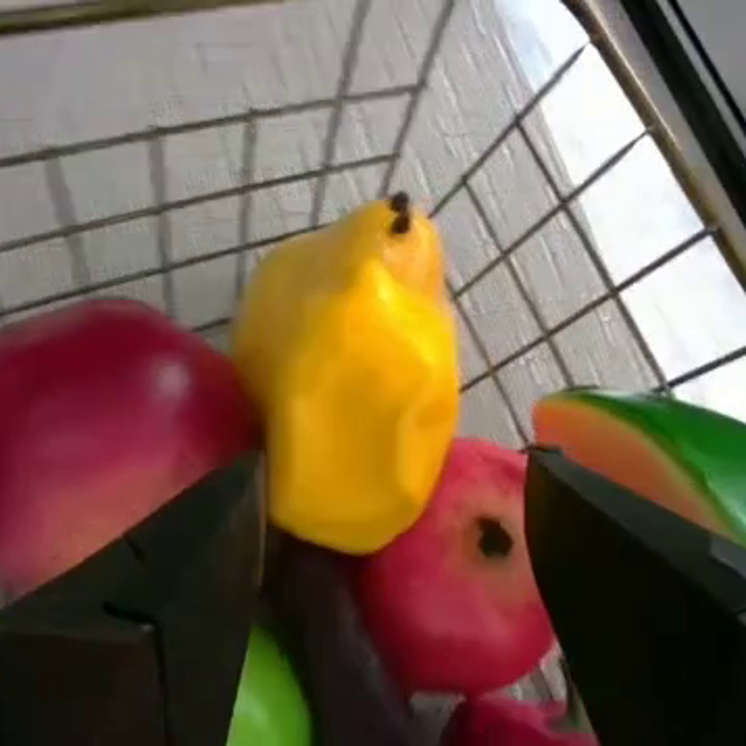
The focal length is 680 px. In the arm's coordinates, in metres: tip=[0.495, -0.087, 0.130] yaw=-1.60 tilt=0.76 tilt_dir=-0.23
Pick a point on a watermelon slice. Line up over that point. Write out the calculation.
Watermelon slice: pixel (728, 511)
Going straight down, the gripper lands at: (354, 527)
Gap right in the picture ≈ 0.063 m
Gap up in the picture ≈ -0.001 m
Picture right, in the arm's axes = (cos(yaw), sin(yaw)) = (cos(-1.60), sin(-1.60)) = (-0.029, -1.000)
Picture up, in the arm's axes = (-sin(yaw), cos(yaw)) = (1.000, -0.029)
Move = gap right × picture right + gap up × picture up = 0.063 × (-0.029, -1.000) + (-0.001) × (1.000, -0.029) = (-0.003, -0.063) m
Goal = tip + move = (0.495, -0.087) + (-0.003, -0.063) = (0.492, -0.150) m
Length of the move = √((-0.003)² + (-0.063)²) = 0.063 m
Already lined up (within 0.02 m)? 0.063 ≥ 0.02, so no
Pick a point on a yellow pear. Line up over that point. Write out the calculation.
Yellow pear: pixel (355, 376)
Going straight down, the gripper lands at: (354, 527)
Gap right in the picture ≈ -0.005 m
Gap up in the picture ≈ 0.028 m
Picture right, in the arm's axes = (cos(yaw), sin(yaw)) = (cos(-1.60), sin(-1.60)) = (-0.029, -1.000)
Picture up, in the arm's axes = (-sin(yaw), cos(yaw)) = (1.000, -0.029)
Move = gap right × picture right + gap up × picture up = -0.005 × (-0.029, -1.000) + 0.028 × (1.000, -0.029) = (0.028, 0.004) m
Goal = tip + move = (0.495, -0.087) + (0.028, 0.004) = (0.523, -0.083) m
Length of the move = √(0.028² + 0.004²) = 0.028 m
Already lined up (within 0.02 m)? 0.028 ≥ 0.02, so no
